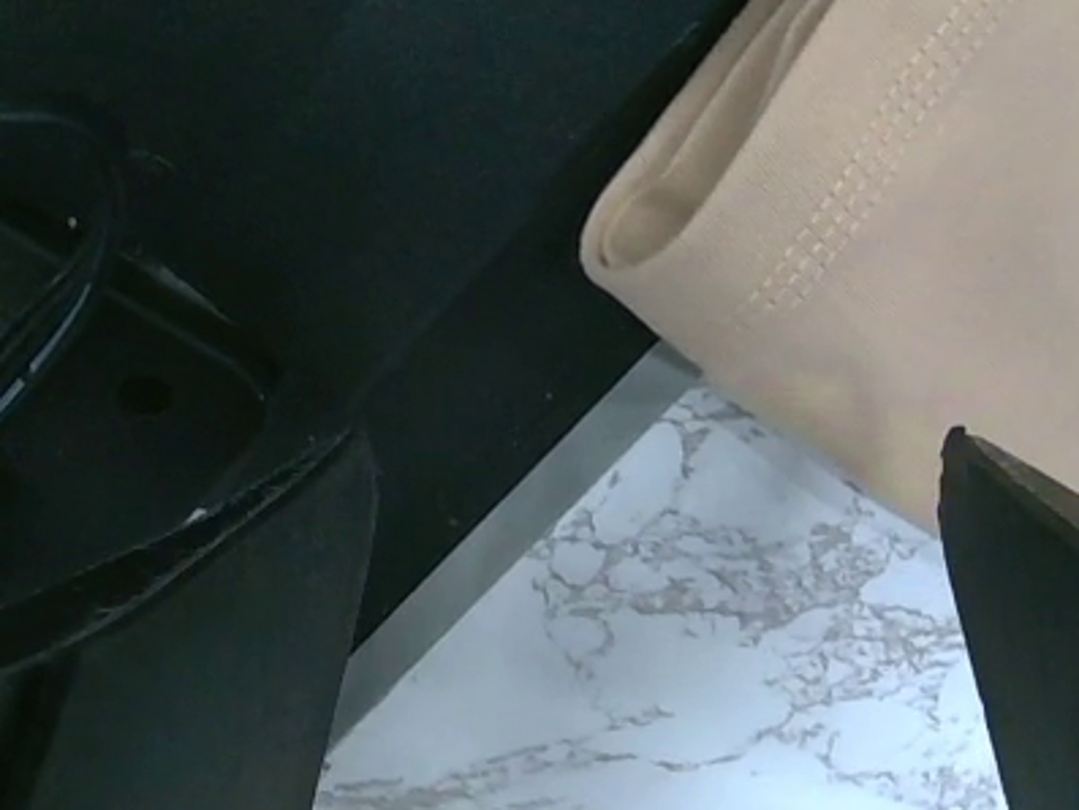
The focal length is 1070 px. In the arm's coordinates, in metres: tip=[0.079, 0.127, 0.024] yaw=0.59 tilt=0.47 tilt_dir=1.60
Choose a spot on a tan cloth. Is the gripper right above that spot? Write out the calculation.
Tan cloth: pixel (1031, 169)
Where the gripper would land: (617, 400)
Error right in the picture ~ 0.066 m
Error up in the picture ~ 0.033 m
Picture right, in the arm's axes = (cos(yaw), sin(yaw)) = (cos(0.59), sin(0.59)) = (0.831, 0.556)
Picture up, in the arm's axes = (-sin(yaw), cos(yaw)) = (-0.556, 0.831)
Move = error right * picture right + error up * picture up = 0.066 * (0.831, 0.556) + 0.033 * (-0.556, 0.831) = (0.036, 0.064) m
Target = tip + move = (0.079, 0.127) + (0.036, 0.064) = (0.115, 0.191) m
Length of the move = sqrt(0.036**2 + 0.064**2) = 0.073 m
Lined up (within 0.02 m)? 0.073 >= 0.02, so no
